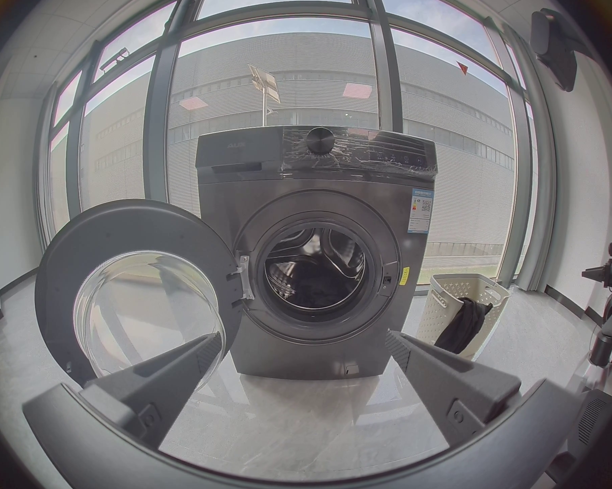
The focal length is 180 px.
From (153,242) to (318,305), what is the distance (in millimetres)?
488

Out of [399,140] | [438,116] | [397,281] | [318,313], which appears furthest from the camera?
[438,116]

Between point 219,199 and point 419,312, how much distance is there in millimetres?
1234

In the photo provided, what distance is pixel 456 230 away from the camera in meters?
1.056

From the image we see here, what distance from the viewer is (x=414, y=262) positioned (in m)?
0.428

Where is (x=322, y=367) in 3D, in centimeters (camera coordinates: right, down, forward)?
(6.0, 44.0, 54.6)

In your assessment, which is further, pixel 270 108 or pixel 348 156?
pixel 270 108

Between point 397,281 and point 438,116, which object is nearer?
point 397,281

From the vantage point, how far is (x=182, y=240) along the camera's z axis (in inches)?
11.05

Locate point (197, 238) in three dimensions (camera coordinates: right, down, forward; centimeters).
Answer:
(-21.0, -1.2, 30.3)

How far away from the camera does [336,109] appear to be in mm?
829

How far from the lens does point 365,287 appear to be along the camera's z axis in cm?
46.4

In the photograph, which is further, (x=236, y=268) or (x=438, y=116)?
(x=438, y=116)

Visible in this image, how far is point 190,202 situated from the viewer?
1018 mm

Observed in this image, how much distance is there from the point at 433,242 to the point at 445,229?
0.450 ft

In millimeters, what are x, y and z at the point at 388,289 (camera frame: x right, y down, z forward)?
(232, 125, 457)

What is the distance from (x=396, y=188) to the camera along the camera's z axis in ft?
1.215

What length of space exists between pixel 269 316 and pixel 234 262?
0.206m

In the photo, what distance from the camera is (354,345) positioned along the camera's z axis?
1.682 ft

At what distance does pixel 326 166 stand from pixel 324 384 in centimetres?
74.5

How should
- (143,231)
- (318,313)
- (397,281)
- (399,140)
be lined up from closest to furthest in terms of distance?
(143,231)
(399,140)
(397,281)
(318,313)

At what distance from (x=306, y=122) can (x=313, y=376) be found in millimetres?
1221

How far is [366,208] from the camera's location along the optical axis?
0.389 metres
